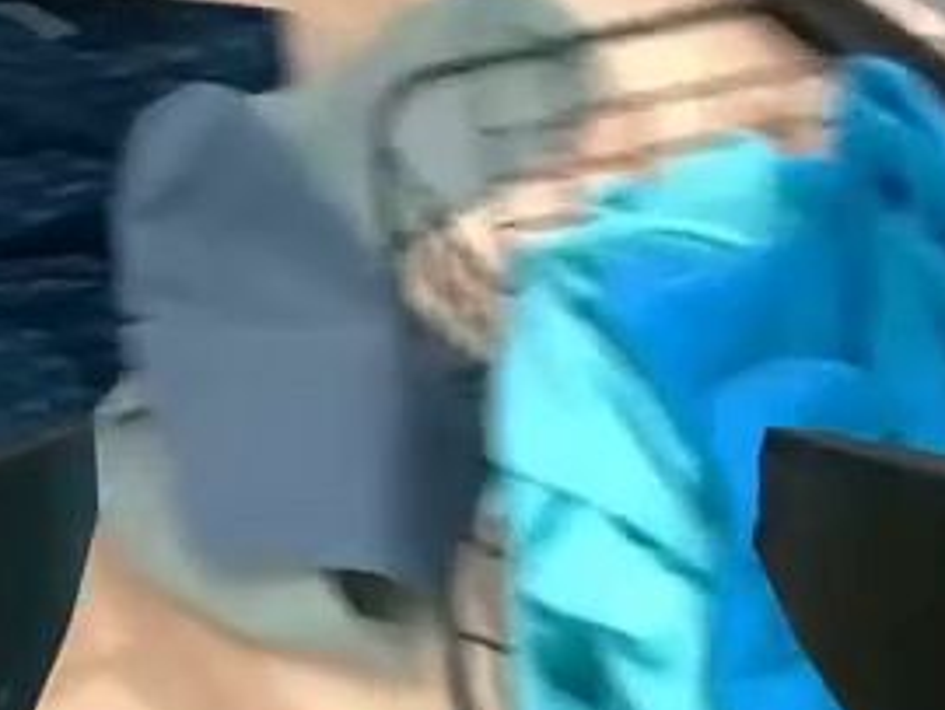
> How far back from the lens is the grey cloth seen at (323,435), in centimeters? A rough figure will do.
38 cm
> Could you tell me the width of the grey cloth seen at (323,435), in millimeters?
99 mm
